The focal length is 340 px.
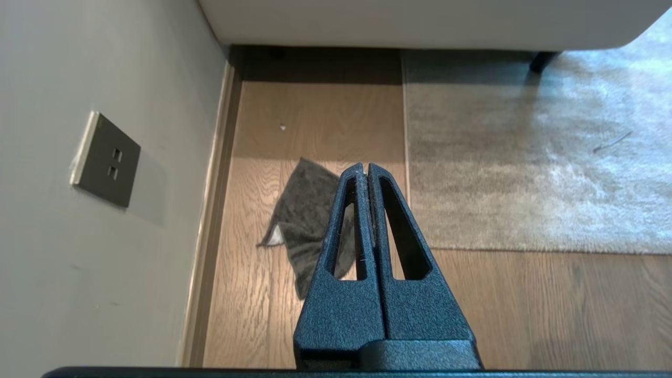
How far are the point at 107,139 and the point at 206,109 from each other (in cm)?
30.9

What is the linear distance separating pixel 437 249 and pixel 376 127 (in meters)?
0.310

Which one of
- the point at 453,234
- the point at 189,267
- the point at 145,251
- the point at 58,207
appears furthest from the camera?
the point at 453,234

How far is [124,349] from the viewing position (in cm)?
44.1

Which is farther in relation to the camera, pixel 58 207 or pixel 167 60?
pixel 167 60

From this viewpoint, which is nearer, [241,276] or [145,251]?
[145,251]

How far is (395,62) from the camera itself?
0.866 m

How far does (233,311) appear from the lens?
0.681 m

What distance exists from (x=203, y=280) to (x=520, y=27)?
774mm

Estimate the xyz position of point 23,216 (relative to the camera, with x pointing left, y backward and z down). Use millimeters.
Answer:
(266, -287, 18)

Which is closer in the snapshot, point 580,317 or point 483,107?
point 580,317

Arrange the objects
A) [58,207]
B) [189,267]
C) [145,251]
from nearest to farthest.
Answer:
[58,207] < [145,251] < [189,267]

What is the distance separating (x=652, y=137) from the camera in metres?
0.793

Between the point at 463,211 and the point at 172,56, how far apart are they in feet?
2.047

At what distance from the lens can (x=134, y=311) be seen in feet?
1.507

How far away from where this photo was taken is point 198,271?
64.0 cm

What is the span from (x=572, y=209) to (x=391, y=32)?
0.541 meters

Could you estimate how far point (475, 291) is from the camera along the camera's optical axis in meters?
0.693

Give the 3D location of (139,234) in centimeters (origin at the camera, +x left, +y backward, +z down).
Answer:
(26.7, -46.0, 5.4)

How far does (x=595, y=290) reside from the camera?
692mm

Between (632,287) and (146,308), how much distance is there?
2.952ft

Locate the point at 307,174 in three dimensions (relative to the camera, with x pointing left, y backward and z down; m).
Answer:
(0.067, -0.774, -0.047)

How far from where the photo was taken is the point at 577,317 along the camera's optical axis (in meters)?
0.677
